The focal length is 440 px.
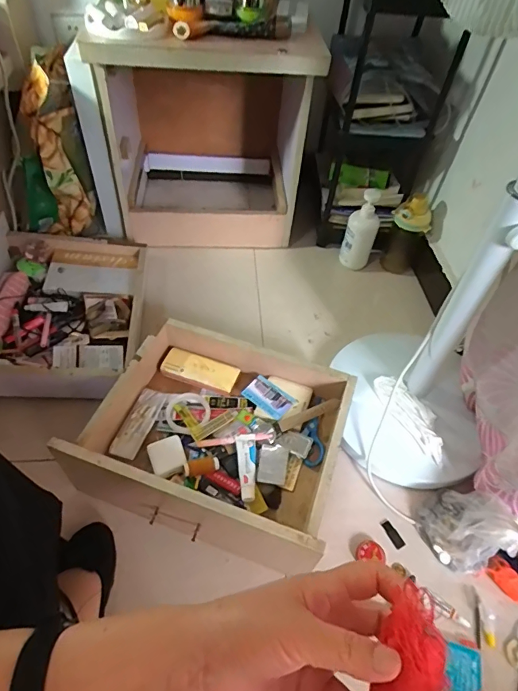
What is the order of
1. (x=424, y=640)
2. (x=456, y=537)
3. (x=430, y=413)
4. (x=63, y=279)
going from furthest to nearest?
(x=63, y=279), (x=430, y=413), (x=456, y=537), (x=424, y=640)

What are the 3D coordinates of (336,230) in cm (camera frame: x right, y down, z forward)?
(20.2, -30.1, 114.4)

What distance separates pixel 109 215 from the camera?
1.12 metres

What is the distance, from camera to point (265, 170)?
1310mm

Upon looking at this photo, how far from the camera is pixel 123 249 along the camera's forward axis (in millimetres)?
1008

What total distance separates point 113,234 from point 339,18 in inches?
31.15

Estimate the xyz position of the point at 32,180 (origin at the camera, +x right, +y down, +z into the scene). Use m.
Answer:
(-0.504, -0.366, 0.975)

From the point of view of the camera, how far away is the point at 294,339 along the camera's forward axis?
968 millimetres

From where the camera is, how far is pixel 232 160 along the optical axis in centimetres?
129.1

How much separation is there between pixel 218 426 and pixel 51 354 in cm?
35.6

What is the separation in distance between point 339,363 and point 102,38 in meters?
0.75

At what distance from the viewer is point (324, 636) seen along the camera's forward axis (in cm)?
23.4

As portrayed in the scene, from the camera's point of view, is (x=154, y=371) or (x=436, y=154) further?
(x=436, y=154)

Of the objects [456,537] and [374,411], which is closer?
[456,537]

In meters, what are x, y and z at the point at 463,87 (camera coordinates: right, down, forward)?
(0.440, -0.556, 0.943)

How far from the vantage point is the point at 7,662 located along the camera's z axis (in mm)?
263

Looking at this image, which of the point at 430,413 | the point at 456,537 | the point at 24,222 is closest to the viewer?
the point at 456,537

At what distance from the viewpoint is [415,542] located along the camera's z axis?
0.70 metres

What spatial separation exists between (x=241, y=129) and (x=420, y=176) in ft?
1.62

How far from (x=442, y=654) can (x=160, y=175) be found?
1.33m

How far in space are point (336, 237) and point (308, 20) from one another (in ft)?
1.56

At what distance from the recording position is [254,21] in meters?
0.85

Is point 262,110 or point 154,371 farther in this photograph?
point 262,110
